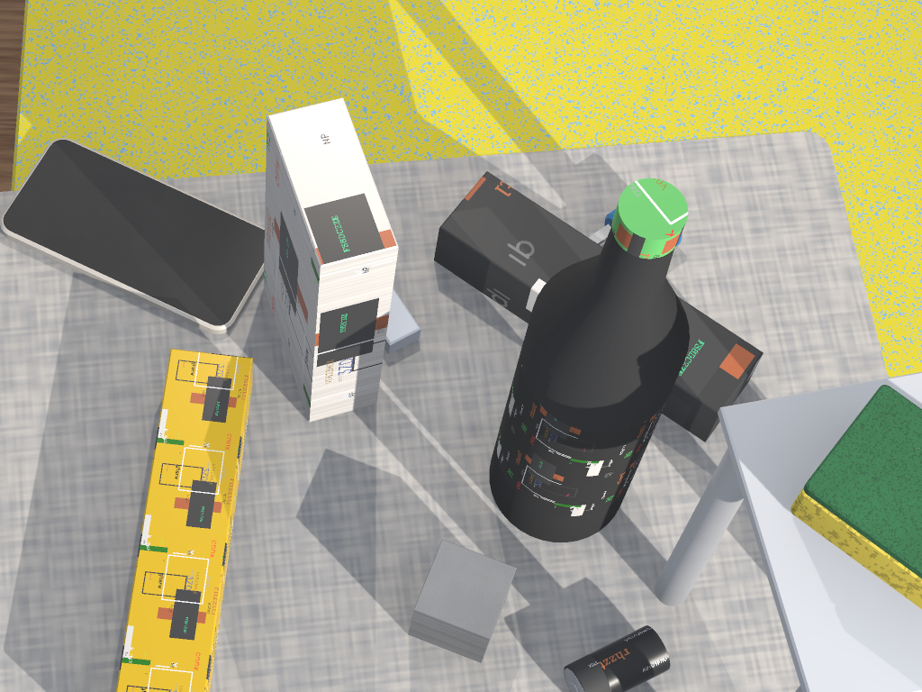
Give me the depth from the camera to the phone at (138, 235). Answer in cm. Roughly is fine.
118 centimeters.
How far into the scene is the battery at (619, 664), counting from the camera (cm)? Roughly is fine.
108 centimeters.
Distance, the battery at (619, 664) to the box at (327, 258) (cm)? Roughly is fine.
27 centimeters.
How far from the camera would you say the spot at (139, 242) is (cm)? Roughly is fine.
118 centimeters.
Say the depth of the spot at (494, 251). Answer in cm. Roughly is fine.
116 centimeters.
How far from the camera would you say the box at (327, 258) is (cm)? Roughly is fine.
99 centimeters.
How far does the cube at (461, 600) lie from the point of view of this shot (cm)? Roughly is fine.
107 centimeters.
